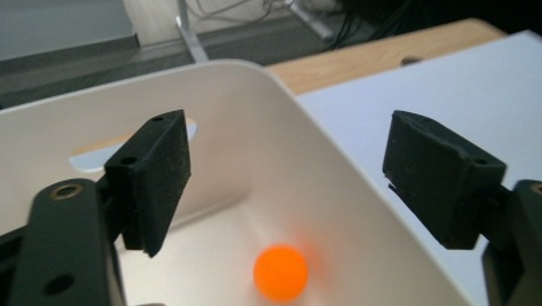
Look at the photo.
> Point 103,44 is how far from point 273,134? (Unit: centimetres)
170.3 centimetres
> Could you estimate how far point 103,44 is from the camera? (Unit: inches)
60.5 inches
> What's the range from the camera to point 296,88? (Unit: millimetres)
436 millimetres
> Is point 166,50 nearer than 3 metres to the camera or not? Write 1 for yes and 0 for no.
1
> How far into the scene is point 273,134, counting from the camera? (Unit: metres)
0.202 metres
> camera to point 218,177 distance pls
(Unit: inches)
10.2 inches
